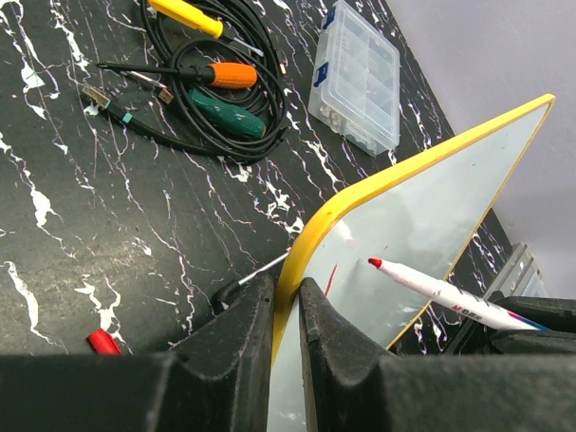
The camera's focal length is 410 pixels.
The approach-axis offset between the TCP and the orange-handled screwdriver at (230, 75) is 31.8 centimeters.
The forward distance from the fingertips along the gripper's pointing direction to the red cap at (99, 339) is 4.6 centimeters.
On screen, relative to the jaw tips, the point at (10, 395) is lower.
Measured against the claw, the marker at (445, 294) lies right.
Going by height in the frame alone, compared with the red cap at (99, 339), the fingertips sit higher.
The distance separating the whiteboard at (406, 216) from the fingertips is 7.8 centimeters.
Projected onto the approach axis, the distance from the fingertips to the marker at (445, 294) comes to 1.1 centimeters.
